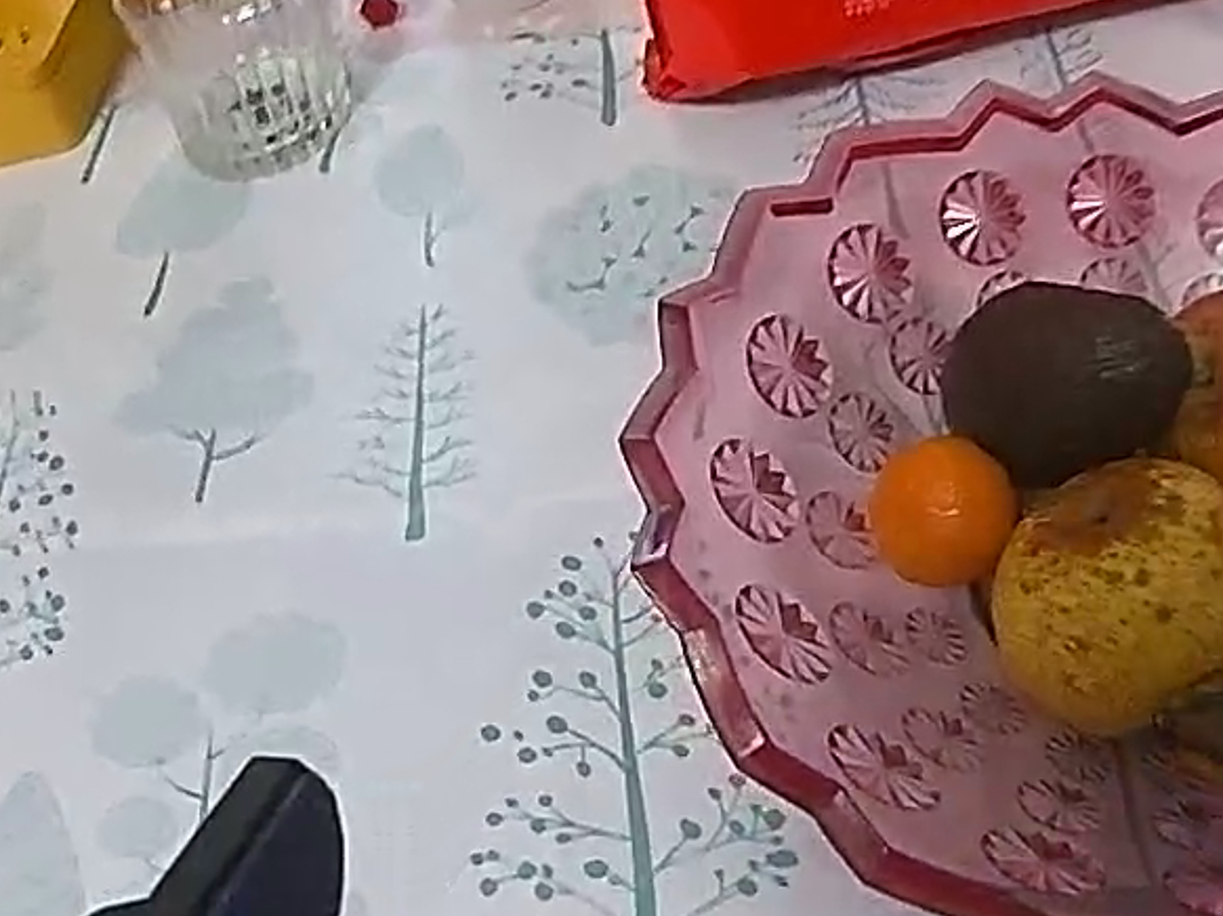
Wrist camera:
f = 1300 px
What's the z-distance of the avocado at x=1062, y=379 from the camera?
Somewhere near 32.7 cm.

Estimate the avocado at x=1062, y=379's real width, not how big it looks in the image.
Around 6.7 cm, I'd say.

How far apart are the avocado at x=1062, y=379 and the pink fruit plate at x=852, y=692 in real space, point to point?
Somewhere around 9.6 cm.

